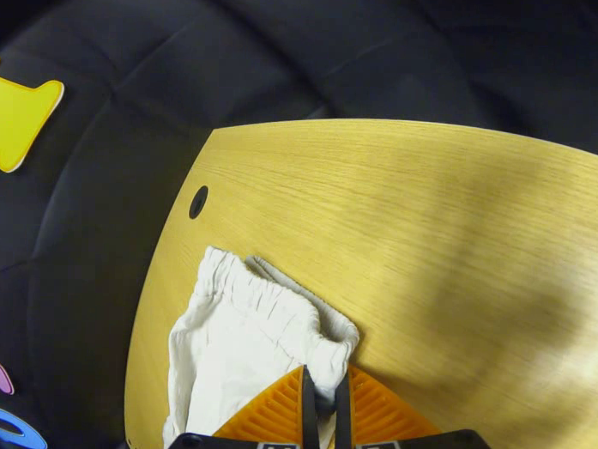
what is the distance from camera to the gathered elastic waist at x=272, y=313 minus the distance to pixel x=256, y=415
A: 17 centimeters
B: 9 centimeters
B
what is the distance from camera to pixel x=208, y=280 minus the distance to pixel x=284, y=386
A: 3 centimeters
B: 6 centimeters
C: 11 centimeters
C
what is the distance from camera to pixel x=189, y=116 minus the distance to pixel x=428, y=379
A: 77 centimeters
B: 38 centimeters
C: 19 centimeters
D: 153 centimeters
B
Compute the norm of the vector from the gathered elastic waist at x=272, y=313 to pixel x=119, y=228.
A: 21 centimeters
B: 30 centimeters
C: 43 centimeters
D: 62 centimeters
C
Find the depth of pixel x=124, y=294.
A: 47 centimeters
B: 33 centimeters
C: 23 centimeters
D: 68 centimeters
A
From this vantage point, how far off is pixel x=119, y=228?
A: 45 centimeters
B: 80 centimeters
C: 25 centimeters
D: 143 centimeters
A
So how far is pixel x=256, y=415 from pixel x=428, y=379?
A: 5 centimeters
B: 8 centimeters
B
